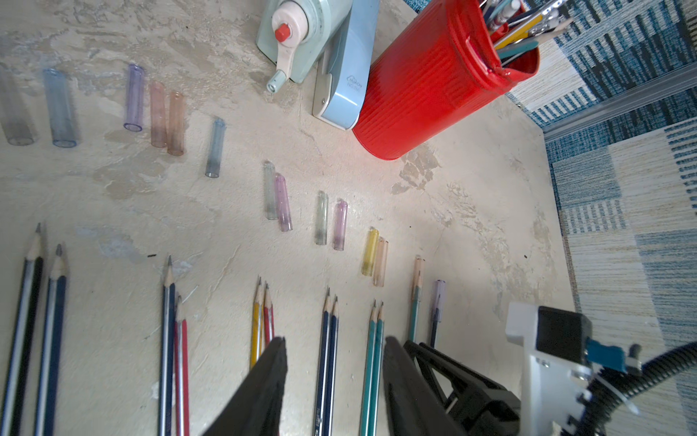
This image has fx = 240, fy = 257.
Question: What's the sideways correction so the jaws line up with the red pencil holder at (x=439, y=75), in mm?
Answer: 85 mm right

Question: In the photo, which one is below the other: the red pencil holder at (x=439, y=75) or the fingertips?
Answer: the fingertips

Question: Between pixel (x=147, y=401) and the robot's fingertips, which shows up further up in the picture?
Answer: the robot's fingertips

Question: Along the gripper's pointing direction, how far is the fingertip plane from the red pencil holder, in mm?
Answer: 166 mm

